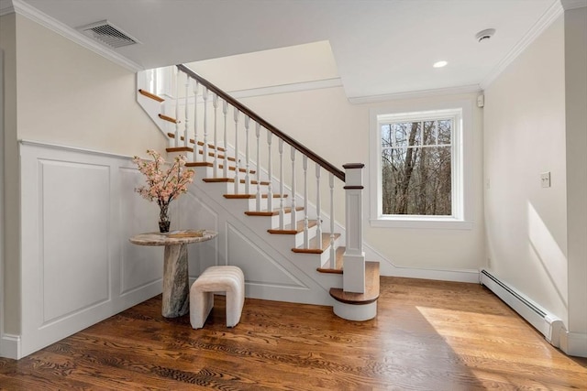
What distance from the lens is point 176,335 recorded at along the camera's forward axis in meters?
2.10

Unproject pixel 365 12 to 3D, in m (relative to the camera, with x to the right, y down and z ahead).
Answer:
(0.51, -1.30, 1.96)

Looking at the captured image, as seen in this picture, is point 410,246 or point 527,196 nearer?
point 527,196

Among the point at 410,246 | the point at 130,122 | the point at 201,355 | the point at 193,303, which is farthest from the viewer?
the point at 410,246

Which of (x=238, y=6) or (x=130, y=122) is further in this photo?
(x=130, y=122)

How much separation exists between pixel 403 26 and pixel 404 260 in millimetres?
2647

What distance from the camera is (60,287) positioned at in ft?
6.75

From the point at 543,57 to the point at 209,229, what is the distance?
10.8ft

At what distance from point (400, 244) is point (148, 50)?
349 centimetres

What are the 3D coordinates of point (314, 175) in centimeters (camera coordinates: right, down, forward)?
(28, -28, 379)

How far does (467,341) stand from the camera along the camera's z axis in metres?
2.01

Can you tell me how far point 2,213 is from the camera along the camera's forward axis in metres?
1.87

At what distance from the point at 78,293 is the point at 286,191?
8.13ft

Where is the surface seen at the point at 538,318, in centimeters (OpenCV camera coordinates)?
(188, 94, 212)

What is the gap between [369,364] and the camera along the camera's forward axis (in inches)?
68.1

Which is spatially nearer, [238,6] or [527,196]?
[238,6]

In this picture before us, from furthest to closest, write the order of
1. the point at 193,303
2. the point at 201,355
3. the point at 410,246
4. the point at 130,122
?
the point at 410,246, the point at 130,122, the point at 193,303, the point at 201,355

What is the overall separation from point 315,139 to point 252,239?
171cm

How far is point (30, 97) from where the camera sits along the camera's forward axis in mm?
1887

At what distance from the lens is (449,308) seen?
8.52ft

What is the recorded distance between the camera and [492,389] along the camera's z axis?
1.50 m

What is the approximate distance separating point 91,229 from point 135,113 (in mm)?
1210

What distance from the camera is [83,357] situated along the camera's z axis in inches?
72.4
